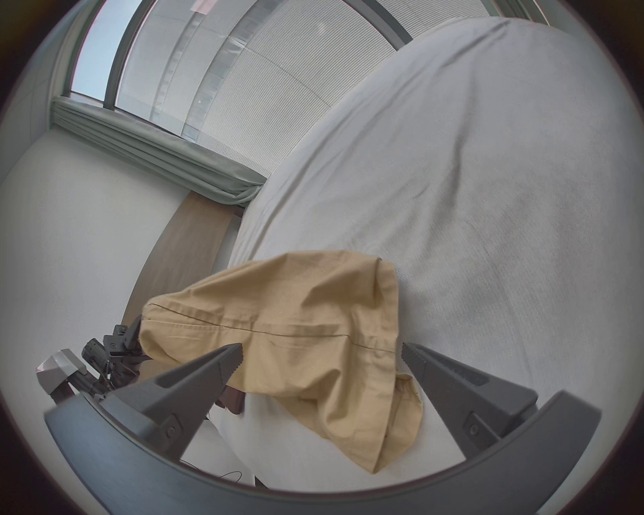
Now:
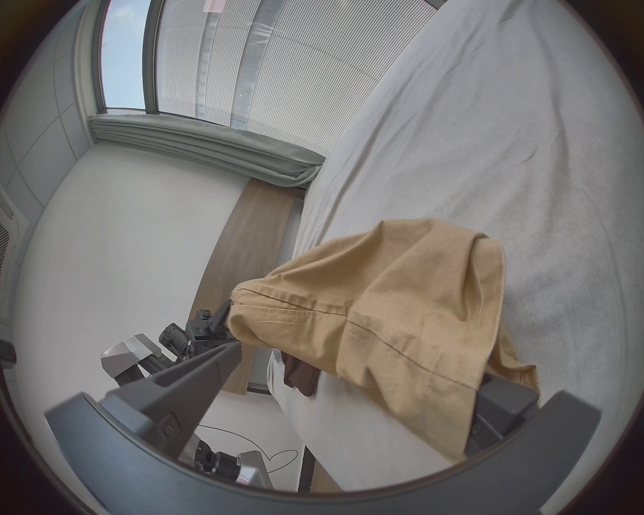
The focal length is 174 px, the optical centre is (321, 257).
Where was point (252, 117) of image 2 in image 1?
[204, 129]
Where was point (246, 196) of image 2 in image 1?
[183, 210]
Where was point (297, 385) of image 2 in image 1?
[227, 405]
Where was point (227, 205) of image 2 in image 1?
[164, 217]
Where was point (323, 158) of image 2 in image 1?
[264, 179]
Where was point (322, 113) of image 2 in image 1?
[269, 136]
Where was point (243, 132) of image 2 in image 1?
[190, 144]
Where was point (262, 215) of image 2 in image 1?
[198, 231]
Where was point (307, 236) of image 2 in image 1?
[240, 255]
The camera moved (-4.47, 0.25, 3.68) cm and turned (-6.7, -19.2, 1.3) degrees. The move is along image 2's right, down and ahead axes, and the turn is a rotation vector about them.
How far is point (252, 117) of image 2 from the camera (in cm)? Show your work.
Match in image 1: (204, 129)
Lens distortion: too large to triangulate
Depth ~ 100.1 cm
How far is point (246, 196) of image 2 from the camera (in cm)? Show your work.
Match in image 1: (183, 210)
Lens distortion: too large to triangulate
Depth ~ 118.2 cm
